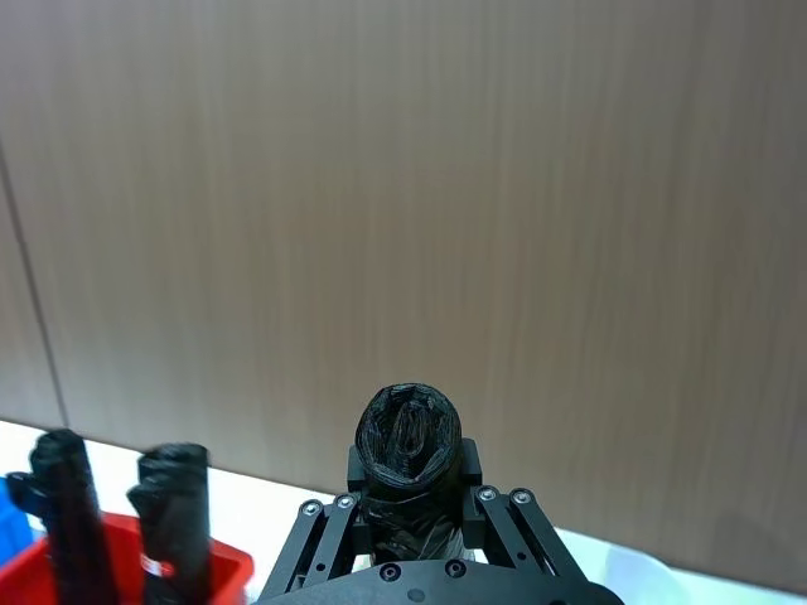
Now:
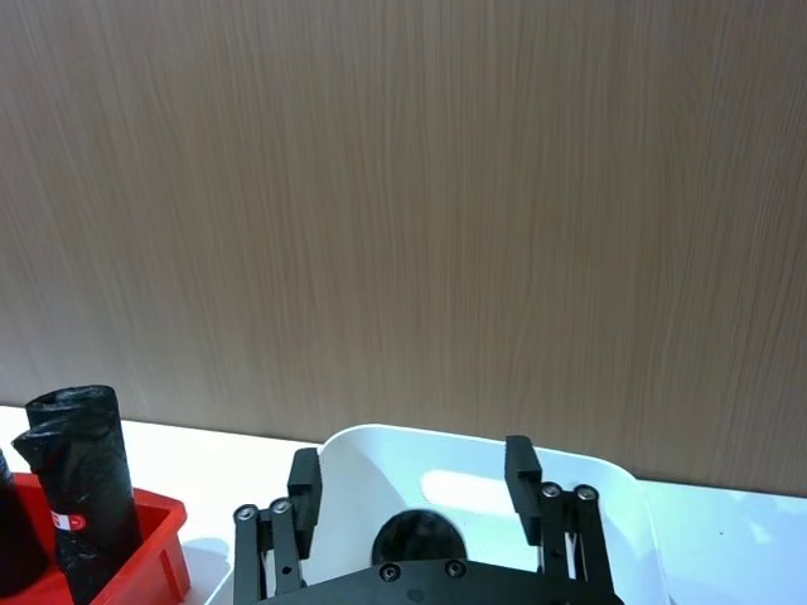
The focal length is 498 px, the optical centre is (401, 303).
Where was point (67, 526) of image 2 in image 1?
[158, 571]
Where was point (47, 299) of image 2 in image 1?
[134, 347]
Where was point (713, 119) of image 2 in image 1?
[763, 244]
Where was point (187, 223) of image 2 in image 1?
[269, 293]
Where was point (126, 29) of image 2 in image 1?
[239, 129]
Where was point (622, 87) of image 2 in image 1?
[679, 211]
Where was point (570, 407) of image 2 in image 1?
[615, 495]
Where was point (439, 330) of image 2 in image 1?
[493, 410]
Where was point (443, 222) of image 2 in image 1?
[505, 313]
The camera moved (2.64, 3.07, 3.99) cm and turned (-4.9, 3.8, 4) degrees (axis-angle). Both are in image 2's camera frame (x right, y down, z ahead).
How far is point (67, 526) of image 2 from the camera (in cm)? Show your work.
Same point in image 1: (158, 571)
Lens distortion: small
With the camera's turn undone = (158, 571) rotated by (4.9, -3.8, -4) degrees = (145, 543)
Disparity in x = 145 - 67 = 78 px
Pixels from centre = 145 - 401 = -256 px
Depth = (focal length * move right - pixels from centre * move ahead) / disparity = (498 * 2.64 - (-256) * 3.99) / 78 = (1314.72 - (-1021.44)) / 78 = 2336.16 / 78 = 30.0 cm
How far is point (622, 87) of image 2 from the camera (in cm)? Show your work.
Same point in image 1: (679, 211)
Lens distortion: small
With the camera's turn undone = (679, 211) rotated by (4.9, -3.8, -4) degrees = (634, 152)
Disparity in y = 152 - 87 = 65 px
Pixels from centre = 152 - 303 = -151 px
Depth = (focal length * move down - pixels from centre * move ahead) / disparity = (498 * 3.07 - (-151) * 3.99) / 65 = (1528.86 - (-602.49)) / 65 = 2131.35 / 65 = 32.8 cm
